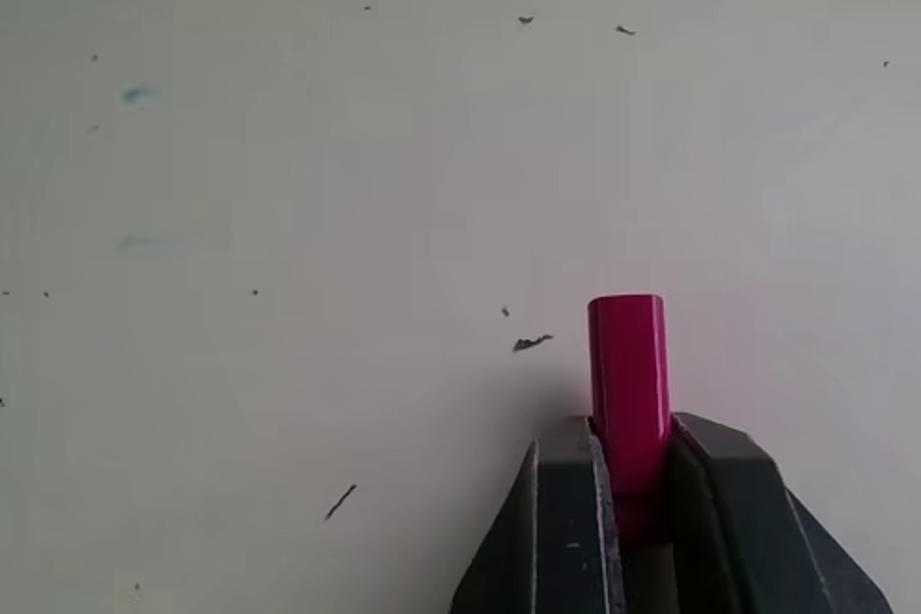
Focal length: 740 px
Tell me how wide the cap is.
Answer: 1.0 centimeters
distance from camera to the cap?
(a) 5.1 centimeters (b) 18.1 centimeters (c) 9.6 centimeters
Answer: c
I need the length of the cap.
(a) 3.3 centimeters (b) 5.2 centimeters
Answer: a
